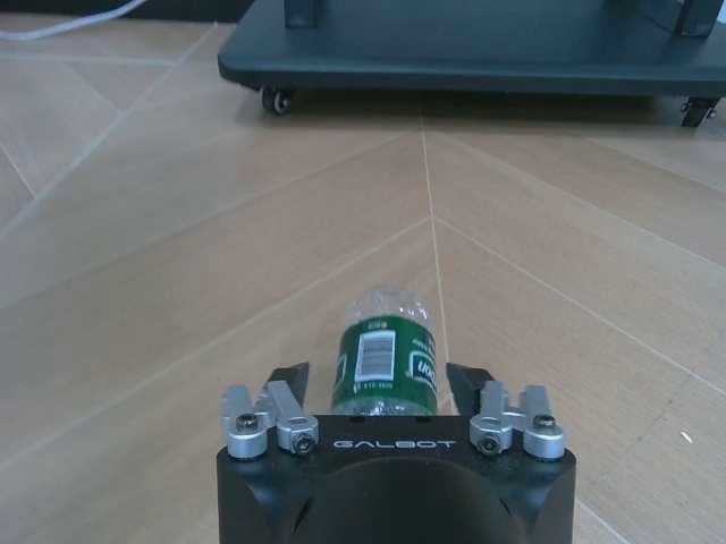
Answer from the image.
Find out if the floor at 171,226 is farther than 23 cm from the camera -> yes
Could you estimate how far the spot at 81,445 is from the camera? Answer in cm. -> The camera is 26.5 cm from the spot at 81,445.
The spot at 416,239 — depth? Answer in cm. -> The depth is 41.6 cm.
How much distance separates the camera from the spot at 166,500? Answer in cm. -> The depth is 24.5 cm.
Give me the range from the camera to the spot at 96,320. Answer in cm. -> 33.5 cm or so.
depth from camera for the spot at 241,74
Answer in cm. -> 50.9 cm or so.
